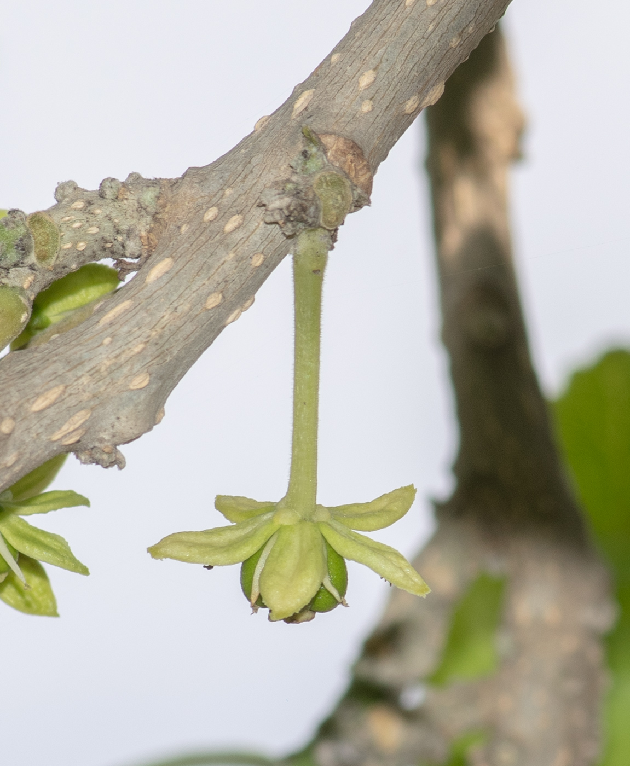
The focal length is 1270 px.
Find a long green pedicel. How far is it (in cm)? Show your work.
Location: (306, 369)
Endpoints: (302, 518), (311, 231)
Span in pixels = sqrt((311 - 302)^2 + (518 - 231)^2) = 287 px
Physical span ≈ 2.3 cm
Depth = focal length * physical span / span in pixels = 1270 * 2.3 / 287 = 10.2 cm
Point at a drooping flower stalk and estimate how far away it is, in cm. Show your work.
Location: (297, 522)
Endpoints: (293, 622), (317, 139)
Span in pixels = sqrt((317 - 293)^2 + (622 - 139)^2) = 484 px
Physical span ≈ 3.9 cm
Depth = focal length * physical span / span in pixels = 1270 * 3.9 / 484 = 10.2 cm
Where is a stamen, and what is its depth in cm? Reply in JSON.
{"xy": [259, 570], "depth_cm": 10.2}
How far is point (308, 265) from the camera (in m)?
0.100
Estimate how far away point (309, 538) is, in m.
0.101
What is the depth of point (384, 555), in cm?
10.2
